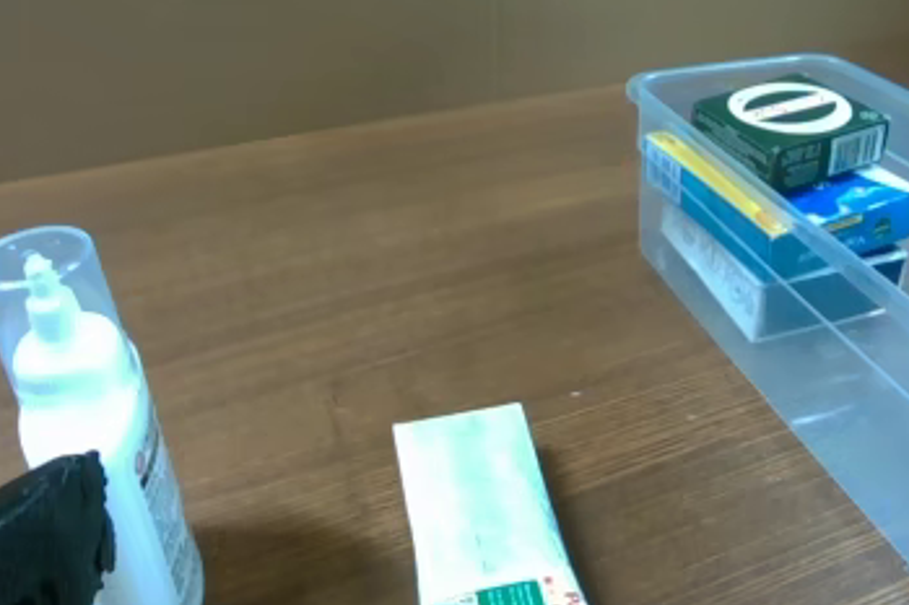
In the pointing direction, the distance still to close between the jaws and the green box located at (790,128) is 279mm.
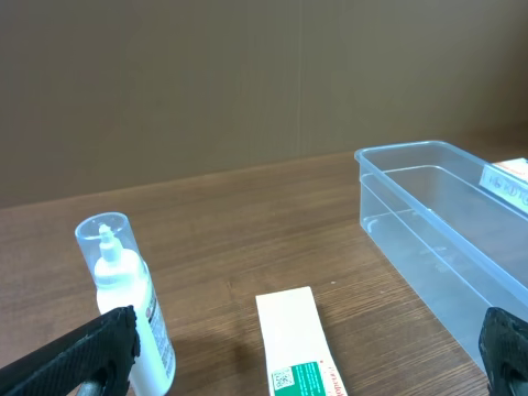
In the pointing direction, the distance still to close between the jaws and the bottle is 103mm.
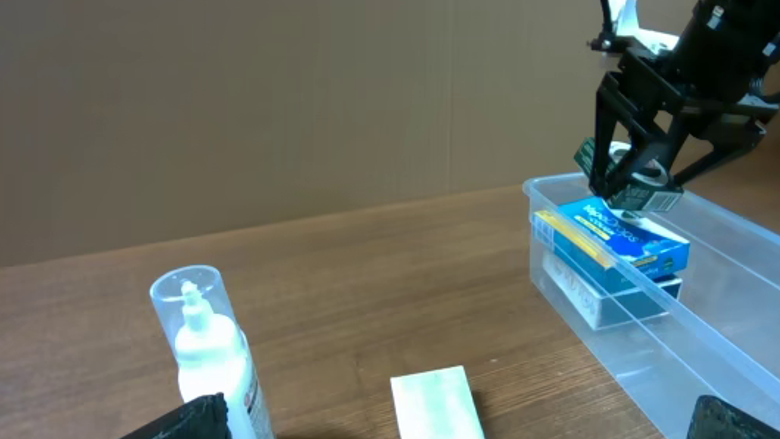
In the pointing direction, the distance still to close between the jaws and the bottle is 107mm.
